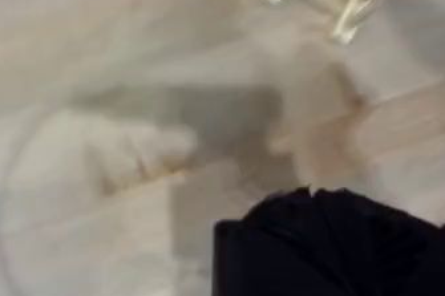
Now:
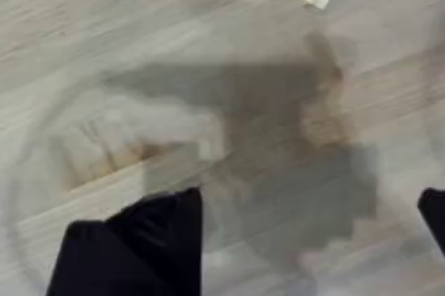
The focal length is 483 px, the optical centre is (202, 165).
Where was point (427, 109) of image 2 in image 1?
[437, 139]
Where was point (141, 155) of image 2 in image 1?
[171, 168]
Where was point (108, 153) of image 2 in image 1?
[140, 165]
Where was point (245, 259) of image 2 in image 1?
hidden
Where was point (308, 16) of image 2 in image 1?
[333, 48]
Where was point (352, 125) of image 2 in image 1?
[369, 150]
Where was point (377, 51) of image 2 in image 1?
[394, 83]
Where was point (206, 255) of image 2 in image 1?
hidden
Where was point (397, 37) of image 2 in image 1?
[412, 72]
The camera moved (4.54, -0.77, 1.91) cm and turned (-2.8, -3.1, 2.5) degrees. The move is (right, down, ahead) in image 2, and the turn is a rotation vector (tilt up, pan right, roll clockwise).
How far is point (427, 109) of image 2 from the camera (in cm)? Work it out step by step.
In image 1: (437, 139)
Lens distortion: small
With the camera's turn undone = (437, 139) rotated by (2.8, 3.1, -2.5) degrees = (469, 103)
Parallax in x = 469 − 427 = 42 px
Pixels from centre = 469 − 202 = 267 px
Depth = (focal length × move right − pixels from centre × move ahead) ÷ parallax = (483 × 4.54 − 267 × 1.91) ÷ 42 = (2192.82 − 509.97) ÷ 42 = 1682.85 ÷ 42 = 40.1 cm
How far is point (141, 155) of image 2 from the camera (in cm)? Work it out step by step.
In image 1: (171, 168)
Lens distortion: small
With the camera's turn undone = (171, 168) rotated by (2.8, 3.1, -2.5) degrees = (197, 145)
Parallax in x = 197 − 141 = 56 px
Pixels from centre = 197 − 202 = -5 px
Depth = (focal length × move right − pixels from centre × move ahead) ÷ parallax = (483 × 4.54 − (-5) × 1.91) ÷ 56 = (2192.82 − (-9.55)) ÷ 56 = 2202.37 ÷ 56 = 39.3 cm
